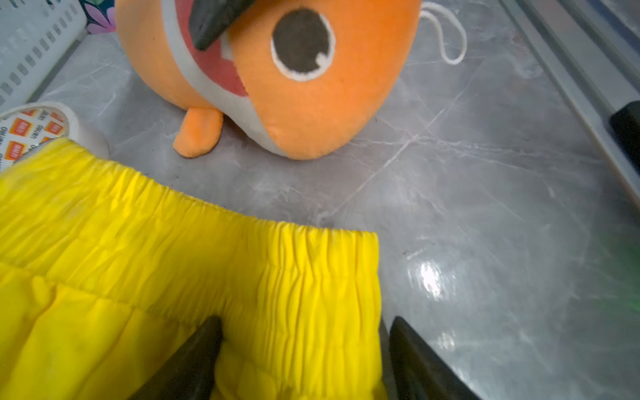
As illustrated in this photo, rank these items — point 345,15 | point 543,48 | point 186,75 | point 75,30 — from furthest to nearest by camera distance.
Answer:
point 75,30 > point 543,48 > point 186,75 > point 345,15

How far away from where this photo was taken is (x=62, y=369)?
0.262ft

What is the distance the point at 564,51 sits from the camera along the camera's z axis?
160mm

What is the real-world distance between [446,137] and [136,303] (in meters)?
0.181

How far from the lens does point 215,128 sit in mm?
144

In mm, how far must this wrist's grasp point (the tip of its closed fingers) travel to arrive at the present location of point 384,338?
35

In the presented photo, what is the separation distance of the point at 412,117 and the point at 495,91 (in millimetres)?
61

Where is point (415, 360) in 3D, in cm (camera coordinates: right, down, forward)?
(3.7, 5.0, 7.5)

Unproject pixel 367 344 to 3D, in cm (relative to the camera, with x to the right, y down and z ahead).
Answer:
(2.1, 4.7, 7.9)

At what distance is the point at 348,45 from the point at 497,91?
0.130m

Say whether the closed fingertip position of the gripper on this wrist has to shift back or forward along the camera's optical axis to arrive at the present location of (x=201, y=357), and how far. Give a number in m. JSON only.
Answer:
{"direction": "back", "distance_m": 0.023}

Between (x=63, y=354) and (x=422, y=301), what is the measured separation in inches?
5.65

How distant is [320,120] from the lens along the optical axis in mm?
103

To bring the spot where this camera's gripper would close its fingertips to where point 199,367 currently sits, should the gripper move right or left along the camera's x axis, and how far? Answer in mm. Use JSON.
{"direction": "left", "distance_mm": 31}

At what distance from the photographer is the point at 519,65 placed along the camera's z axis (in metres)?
0.158

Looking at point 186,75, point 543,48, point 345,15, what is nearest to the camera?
point 345,15

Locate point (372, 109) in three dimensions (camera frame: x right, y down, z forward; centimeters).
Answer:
(3.3, -4.4, 11.3)

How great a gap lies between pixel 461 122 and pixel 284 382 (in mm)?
163

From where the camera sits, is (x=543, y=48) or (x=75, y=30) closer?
(x=543, y=48)

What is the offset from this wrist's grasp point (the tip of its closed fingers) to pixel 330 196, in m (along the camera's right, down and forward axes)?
(0.014, -0.054, 0.032)

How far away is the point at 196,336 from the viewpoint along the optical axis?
0.077 metres

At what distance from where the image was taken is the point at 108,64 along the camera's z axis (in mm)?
195

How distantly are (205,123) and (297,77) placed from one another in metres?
0.078

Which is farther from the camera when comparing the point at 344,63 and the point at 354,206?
the point at 354,206

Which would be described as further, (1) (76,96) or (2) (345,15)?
(1) (76,96)

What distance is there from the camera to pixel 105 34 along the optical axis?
8.53 inches

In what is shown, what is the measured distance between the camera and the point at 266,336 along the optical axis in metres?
0.078
